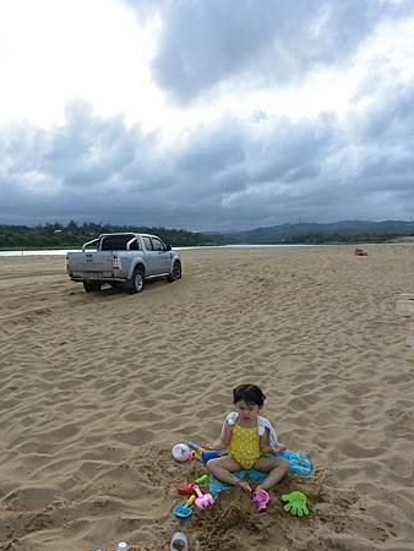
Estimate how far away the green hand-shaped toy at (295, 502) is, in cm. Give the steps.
Opposite edges: (282, 504), (308, 504)
Physical span ≈ 18.4 cm
Apparent span = 308 - 282 = 26 px
Focal length ≈ 430 px
Distance from the camera = focal length × physical span / apparent span = 430 × 18.4 / 26 = 304.3 cm
